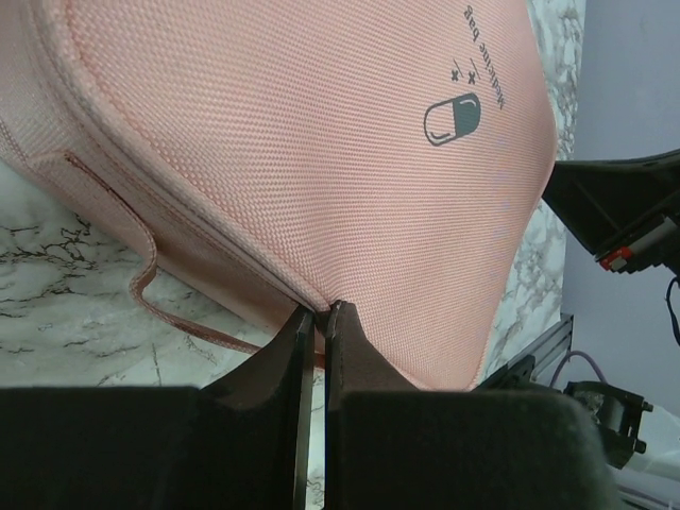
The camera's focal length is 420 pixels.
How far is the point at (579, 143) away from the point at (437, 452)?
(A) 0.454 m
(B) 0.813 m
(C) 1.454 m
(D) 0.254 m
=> (B) 0.813 m
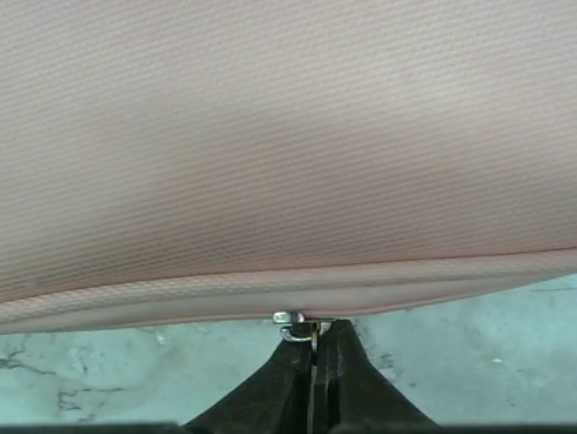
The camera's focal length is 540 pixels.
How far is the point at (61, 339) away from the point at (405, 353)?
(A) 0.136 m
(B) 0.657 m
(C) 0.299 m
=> (A) 0.136 m
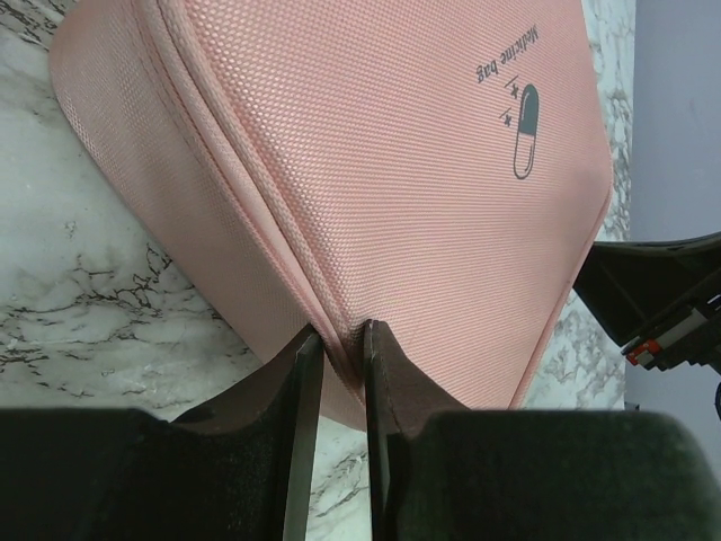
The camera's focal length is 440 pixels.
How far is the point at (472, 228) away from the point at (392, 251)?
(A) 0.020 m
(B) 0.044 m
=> (B) 0.044 m
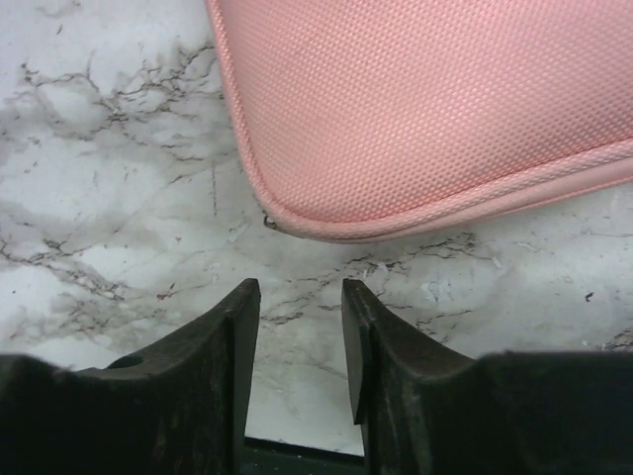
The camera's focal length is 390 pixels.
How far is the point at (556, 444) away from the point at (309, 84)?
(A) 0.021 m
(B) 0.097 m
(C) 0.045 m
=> (B) 0.097 m
